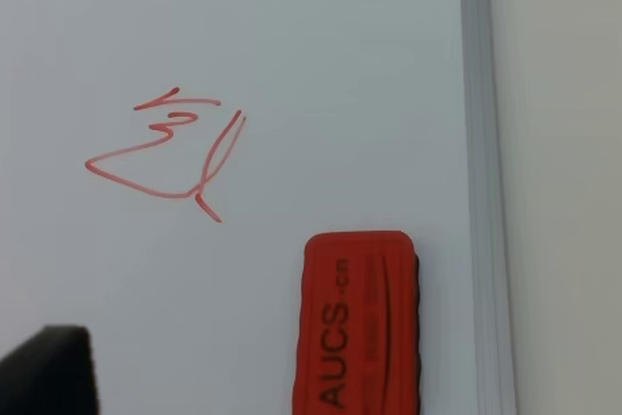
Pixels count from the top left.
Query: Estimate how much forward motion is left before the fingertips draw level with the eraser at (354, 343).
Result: Roughly 0.227m.
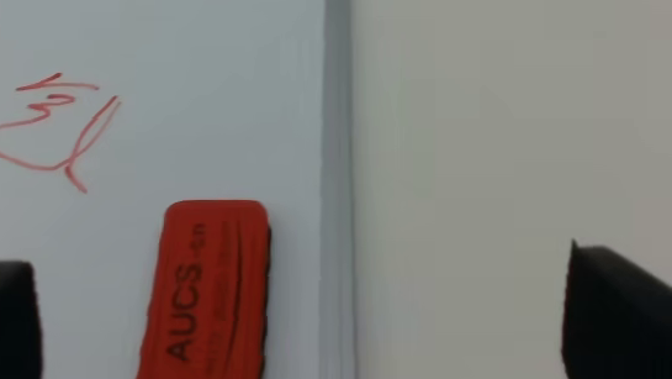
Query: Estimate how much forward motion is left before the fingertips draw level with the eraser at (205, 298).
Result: Roughly 0.210m.
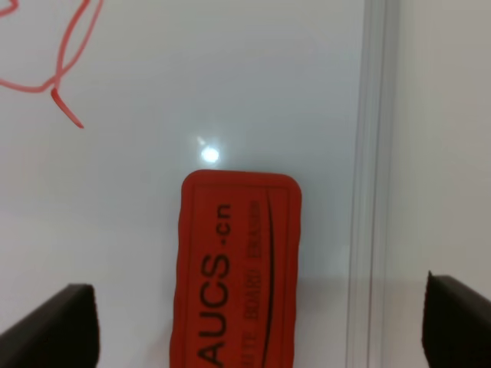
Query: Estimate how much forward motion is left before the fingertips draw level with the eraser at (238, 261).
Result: Roughly 0.092m.
